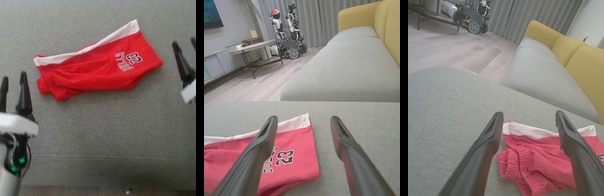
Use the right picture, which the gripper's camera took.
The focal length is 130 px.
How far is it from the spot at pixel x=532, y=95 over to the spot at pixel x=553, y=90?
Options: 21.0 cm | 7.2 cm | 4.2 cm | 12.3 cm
12.3 cm
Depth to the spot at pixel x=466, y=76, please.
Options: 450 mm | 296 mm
450 mm
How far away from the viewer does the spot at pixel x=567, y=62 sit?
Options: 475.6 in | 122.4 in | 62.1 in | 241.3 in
62.1 in
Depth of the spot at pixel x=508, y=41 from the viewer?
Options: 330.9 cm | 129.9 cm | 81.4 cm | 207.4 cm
330.9 cm
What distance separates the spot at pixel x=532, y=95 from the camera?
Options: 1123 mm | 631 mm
631 mm
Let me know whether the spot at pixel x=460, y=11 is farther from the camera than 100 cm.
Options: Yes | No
Yes
